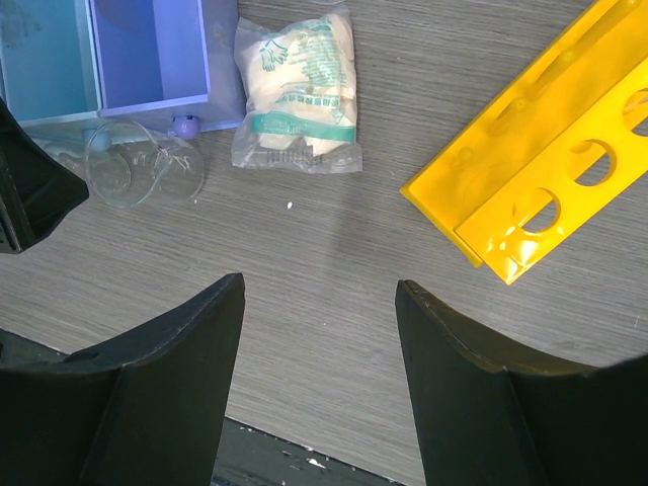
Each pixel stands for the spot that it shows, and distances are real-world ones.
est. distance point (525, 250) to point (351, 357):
166 mm.
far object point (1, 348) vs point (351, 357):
Point (1, 348).
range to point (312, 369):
319 mm.
